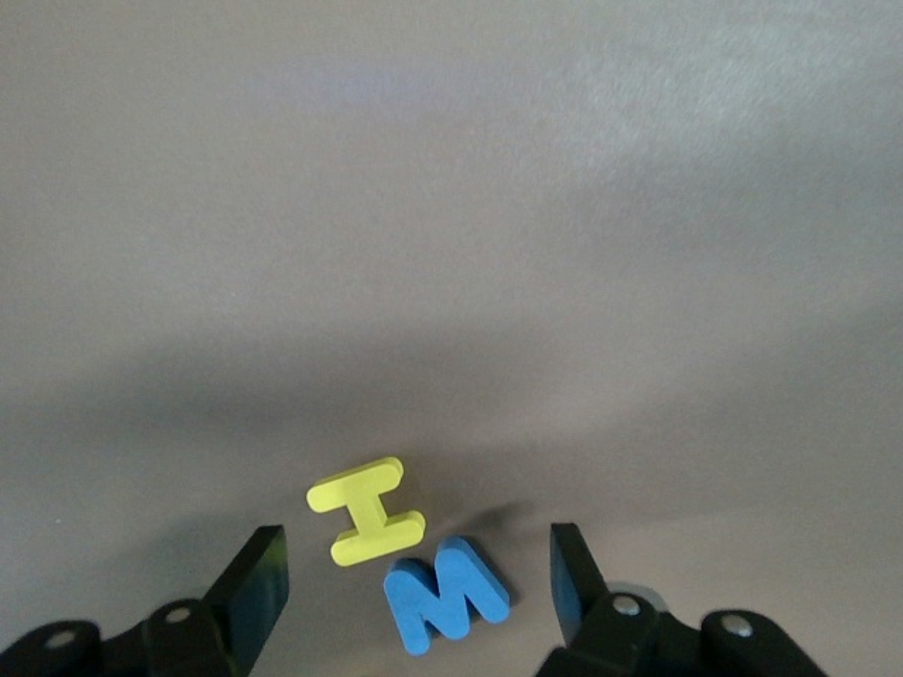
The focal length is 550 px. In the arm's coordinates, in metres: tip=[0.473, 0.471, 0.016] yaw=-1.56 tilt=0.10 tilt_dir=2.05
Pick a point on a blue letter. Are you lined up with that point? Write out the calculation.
Blue letter: at (421, 598)
Going straight down, the gripper lands at: (425, 514)
Offset right in the image ≈ -0.002 m
Offset up in the image ≈ -0.028 m
Image right, in the arm's axes = (cos(yaw), sin(yaw)) = (cos(-1.56), sin(-1.56)) = (0.011, -1.000)
Image up, in the arm's axes = (-sin(yaw), cos(yaw)) = (1.000, 0.011)
Move = offset right × image right + offset up × image up = -0.002 × (0.011, -1.000) + (-0.028) × (1.000, 0.011) = (-0.028, 0.002) m
New position = tip + move = (0.473, 0.471) + (-0.028, 0.002) = (0.445, 0.473) m
Length of the move = √((-0.028)² + 0.002²) = 0.028 m
Lined up (within 0.02 m)? 0.028 ≥ 0.02, so no
